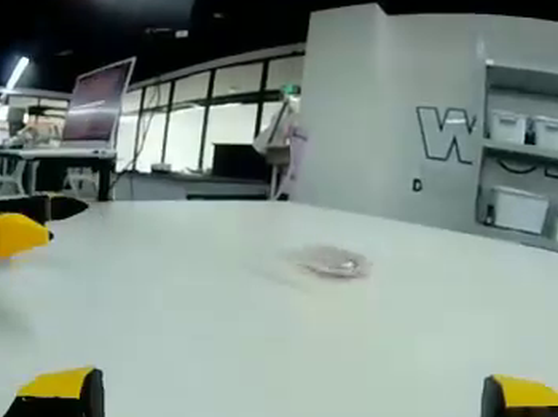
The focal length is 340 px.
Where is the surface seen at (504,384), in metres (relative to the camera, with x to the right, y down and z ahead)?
(0.070, 0.054, 0.077)

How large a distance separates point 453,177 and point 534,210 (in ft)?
2.876

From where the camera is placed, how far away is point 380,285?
374 millimetres

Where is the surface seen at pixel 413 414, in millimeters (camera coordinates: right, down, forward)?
(70, 107, 142)

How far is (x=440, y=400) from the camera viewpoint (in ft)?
0.504

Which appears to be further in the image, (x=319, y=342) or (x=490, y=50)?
(x=490, y=50)

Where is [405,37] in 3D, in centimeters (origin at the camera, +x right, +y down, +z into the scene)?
(126.9, -175.2, 293.7)

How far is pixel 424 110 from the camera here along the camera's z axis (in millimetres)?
2874

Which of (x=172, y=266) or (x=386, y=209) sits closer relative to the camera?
(x=172, y=266)

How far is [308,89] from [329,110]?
350 millimetres

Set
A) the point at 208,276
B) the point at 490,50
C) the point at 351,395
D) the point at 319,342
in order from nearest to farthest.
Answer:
1. the point at 351,395
2. the point at 319,342
3. the point at 208,276
4. the point at 490,50

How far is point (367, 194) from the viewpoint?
3014mm

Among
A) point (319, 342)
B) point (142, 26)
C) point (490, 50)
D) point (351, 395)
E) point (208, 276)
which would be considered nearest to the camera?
point (351, 395)

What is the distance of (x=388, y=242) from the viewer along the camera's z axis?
680 millimetres

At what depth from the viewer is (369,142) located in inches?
118.02

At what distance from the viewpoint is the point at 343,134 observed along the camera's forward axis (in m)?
3.130

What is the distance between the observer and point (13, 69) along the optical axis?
3.819 m

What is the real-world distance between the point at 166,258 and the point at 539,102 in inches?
122.12

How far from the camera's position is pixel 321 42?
127.89 inches

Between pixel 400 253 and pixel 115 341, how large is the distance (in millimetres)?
508

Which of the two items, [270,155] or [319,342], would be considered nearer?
[319,342]

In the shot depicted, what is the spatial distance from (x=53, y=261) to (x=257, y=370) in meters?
0.268

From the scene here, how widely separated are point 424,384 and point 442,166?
9.854ft
